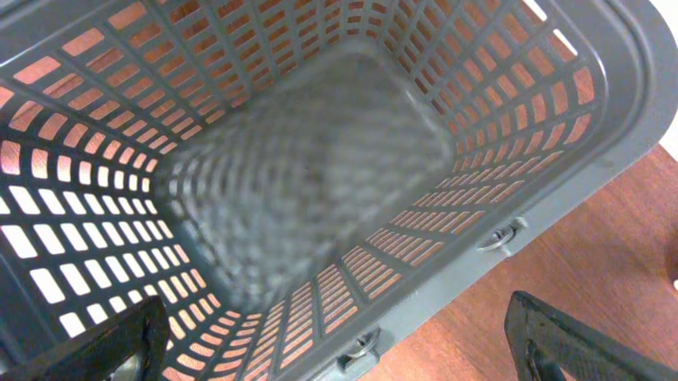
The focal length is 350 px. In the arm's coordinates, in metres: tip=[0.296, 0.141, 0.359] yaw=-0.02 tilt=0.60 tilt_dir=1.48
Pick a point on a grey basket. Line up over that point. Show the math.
Grey basket: pixel (540, 77)
Going straight down, the gripper lands at: (325, 256)
Offset right in the image ≈ 0.175 m
Offset up in the image ≈ 0.158 m
Image right, in the arm's axes = (cos(yaw), sin(yaw)) = (cos(-0.02), sin(-0.02)) = (1.000, -0.020)
Image up, in the arm's axes = (-sin(yaw), cos(yaw)) = (0.020, 1.000)
Move = offset right · image right + offset up · image up = 0.175 · (1.000, -0.020) + 0.158 · (0.020, 1.000) = (0.178, 0.154) m
Goal = tip + move = (0.296, 0.141) + (0.178, 0.154) = (0.474, 0.295) m
Distance to move = √(0.178² + 0.154²) = 0.235 m
Already lined up (within 0.02 m)? 0.235 ≥ 0.02, so no
